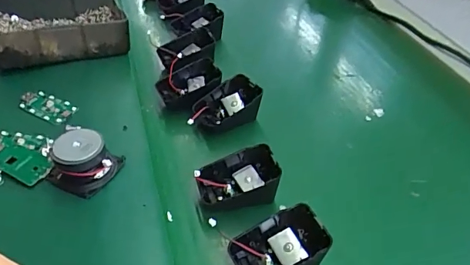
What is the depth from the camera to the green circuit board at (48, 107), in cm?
45.8
